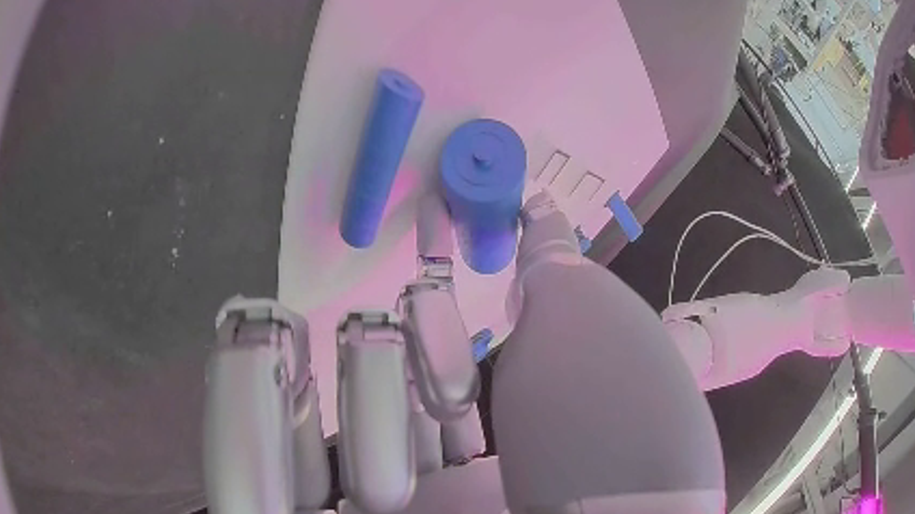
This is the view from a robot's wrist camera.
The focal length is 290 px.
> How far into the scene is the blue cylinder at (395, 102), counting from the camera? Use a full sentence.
Seen from the camera, the blue cylinder at (395, 102) lies at a depth of 6.9 cm.
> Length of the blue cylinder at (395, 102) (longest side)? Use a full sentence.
The estimated length of the blue cylinder at (395, 102) is 4.8 cm.
